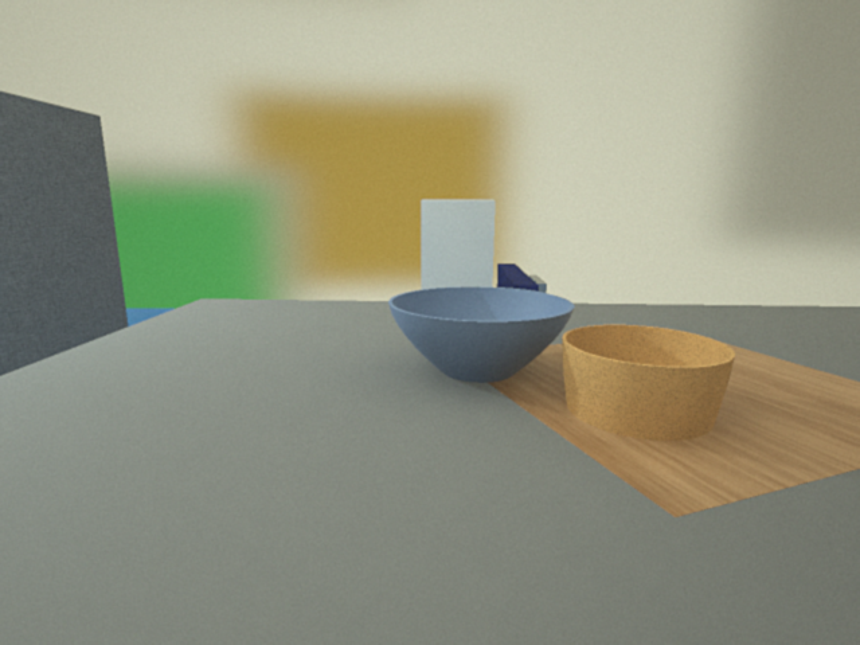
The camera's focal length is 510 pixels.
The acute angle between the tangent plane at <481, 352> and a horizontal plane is 54°.
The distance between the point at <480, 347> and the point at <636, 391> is 5.2 inches.
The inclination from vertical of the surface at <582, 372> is 6°.
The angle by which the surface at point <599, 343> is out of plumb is 6°.
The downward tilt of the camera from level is 13°.
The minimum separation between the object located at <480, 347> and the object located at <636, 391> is 0.4 inches.
